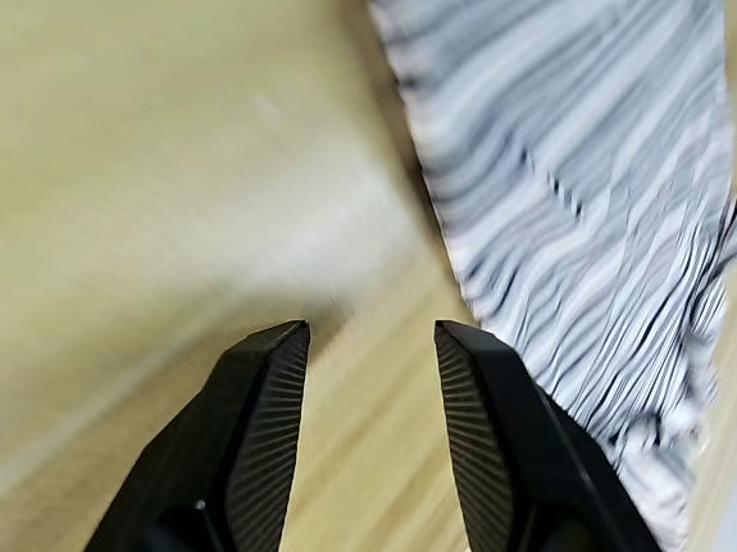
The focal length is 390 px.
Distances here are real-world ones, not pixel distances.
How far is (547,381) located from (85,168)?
18.4 cm

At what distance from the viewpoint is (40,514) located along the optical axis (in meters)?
0.074

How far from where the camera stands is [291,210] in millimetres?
99

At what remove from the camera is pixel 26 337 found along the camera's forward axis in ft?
0.235

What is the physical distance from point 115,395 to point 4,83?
5.8 cm

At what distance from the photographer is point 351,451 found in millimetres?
120

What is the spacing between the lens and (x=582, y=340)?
0.193 metres

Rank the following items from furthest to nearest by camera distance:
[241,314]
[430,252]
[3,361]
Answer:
[430,252] > [241,314] > [3,361]

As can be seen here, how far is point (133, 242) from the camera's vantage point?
80 mm

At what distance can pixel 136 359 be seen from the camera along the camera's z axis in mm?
81

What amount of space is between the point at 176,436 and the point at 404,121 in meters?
0.097

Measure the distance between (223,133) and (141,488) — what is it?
7.0 cm

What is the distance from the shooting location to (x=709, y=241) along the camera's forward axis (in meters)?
0.310

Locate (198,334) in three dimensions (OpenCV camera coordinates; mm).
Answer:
(-38, 13, 88)

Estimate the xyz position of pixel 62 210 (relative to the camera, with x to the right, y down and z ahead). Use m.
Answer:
(-0.056, -0.012, 0.073)

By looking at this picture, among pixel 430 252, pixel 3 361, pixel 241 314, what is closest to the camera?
pixel 3 361

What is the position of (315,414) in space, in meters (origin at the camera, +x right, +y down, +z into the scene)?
(-0.015, 0.040, 0.110)

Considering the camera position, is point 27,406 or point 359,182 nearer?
point 27,406

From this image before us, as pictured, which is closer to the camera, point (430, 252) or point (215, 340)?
point (215, 340)

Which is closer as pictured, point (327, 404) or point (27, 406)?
point (27, 406)

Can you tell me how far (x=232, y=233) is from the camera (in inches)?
3.58

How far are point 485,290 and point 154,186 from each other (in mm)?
108

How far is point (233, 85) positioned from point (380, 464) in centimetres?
11.8
